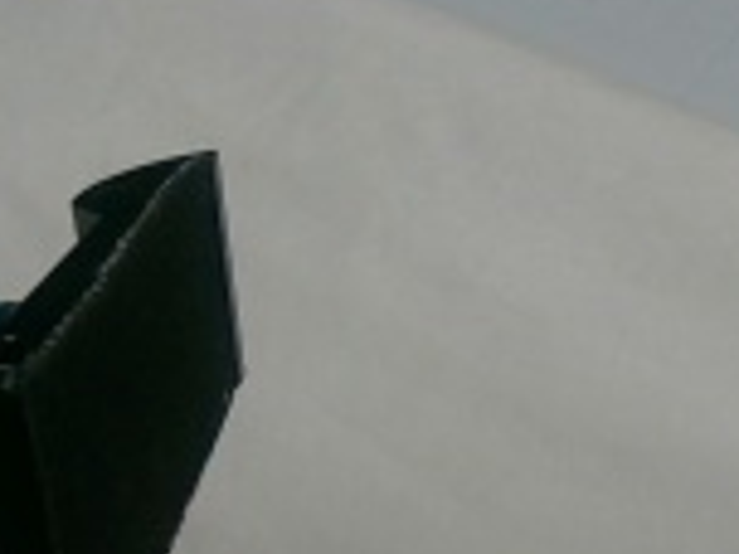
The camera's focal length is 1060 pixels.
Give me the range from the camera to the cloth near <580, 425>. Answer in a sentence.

Along the camera's viewing axis, the cloth near <580, 425> is 7.6 in out.

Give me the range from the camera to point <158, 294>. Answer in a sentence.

Along the camera's viewing axis, point <158, 294> is 3.7 in out.

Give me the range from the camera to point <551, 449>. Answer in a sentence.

Along the camera's viewing axis, point <551, 449> is 7.5 in out.

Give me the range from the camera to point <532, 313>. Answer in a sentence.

Along the camera's viewing axis, point <532, 313> is 8.4 in out.

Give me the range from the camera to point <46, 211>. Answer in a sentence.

Along the camera's viewing axis, point <46, 211> is 9.8 in out.

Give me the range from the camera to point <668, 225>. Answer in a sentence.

Along the camera's viewing axis, point <668, 225> is 9.0 in out.

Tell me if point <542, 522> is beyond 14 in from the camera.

no

